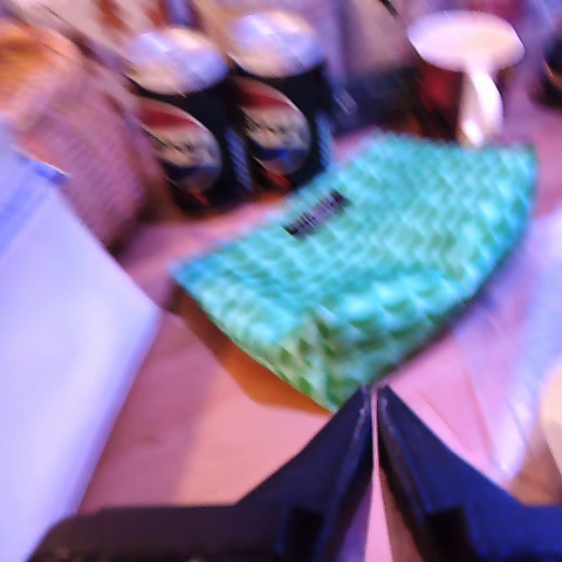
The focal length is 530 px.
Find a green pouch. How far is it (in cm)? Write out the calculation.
Position in the image: (372, 269)
Opposite edges: (242, 349), (526, 145)
Span in pixels = √((526 - 242)² + (349 - 145)²) = 350 px
Actual span ≈ 21.9 cm
Depth = focal length · actual span / span in pixels = 530 · 21.9 / 350 = 33.2 cm
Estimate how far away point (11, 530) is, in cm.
21.8
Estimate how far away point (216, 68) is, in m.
0.341
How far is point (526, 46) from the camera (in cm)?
50.0
